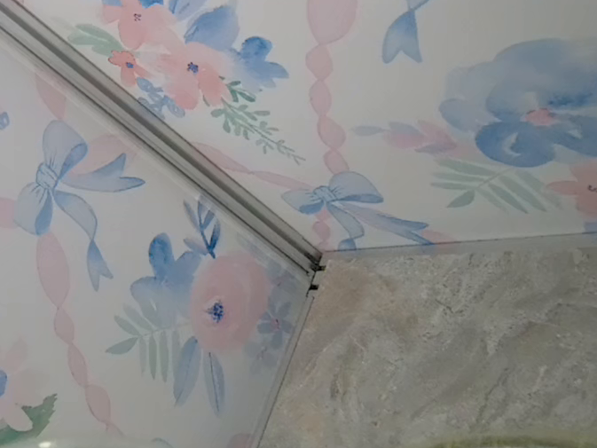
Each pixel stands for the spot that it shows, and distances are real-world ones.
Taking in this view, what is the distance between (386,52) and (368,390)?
0.35 m

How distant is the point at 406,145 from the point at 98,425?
0.46 m

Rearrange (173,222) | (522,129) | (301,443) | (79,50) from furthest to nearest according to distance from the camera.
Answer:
(173,222), (301,443), (79,50), (522,129)

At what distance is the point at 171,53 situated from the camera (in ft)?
2.16

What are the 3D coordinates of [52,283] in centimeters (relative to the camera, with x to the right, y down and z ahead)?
(-29.3, 6.8, 67.3)

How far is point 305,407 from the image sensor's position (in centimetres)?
78.2

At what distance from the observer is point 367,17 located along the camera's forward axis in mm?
552

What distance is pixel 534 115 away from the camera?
0.59 meters

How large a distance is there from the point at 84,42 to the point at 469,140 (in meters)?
0.42

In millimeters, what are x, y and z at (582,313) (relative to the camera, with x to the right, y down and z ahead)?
(234, 75, 641)

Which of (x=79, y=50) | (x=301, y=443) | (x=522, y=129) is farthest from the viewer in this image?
(x=301, y=443)

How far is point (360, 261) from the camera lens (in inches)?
33.59

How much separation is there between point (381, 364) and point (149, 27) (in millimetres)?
441

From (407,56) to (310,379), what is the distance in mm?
401

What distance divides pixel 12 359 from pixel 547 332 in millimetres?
540

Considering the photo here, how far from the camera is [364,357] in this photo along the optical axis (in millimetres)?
767

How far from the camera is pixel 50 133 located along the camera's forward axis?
68.8cm

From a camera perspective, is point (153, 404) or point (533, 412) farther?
point (153, 404)

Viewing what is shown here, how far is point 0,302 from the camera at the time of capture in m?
0.62

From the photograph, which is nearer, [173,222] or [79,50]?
[79,50]

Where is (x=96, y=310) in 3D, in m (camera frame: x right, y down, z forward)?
(-0.251, 0.102, 0.714)

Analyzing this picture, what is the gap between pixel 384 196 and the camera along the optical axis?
761 millimetres
